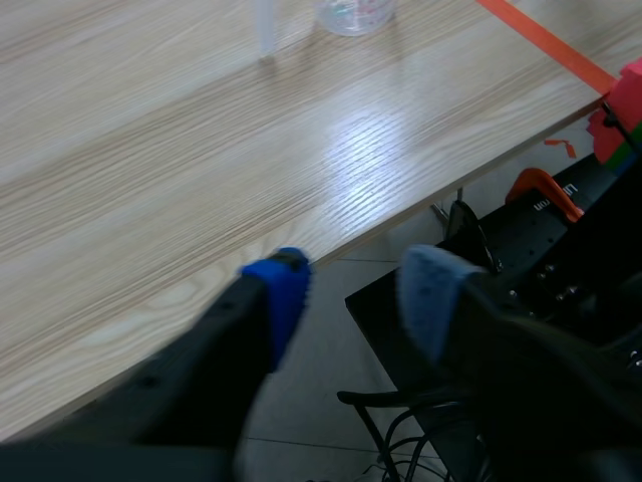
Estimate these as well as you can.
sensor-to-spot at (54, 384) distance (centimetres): 24.7
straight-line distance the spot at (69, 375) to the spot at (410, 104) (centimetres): 30.9
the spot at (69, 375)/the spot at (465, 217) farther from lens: spot at (465, 217)
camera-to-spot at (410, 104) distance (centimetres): 31.2
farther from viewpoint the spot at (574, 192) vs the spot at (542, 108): spot at (574, 192)
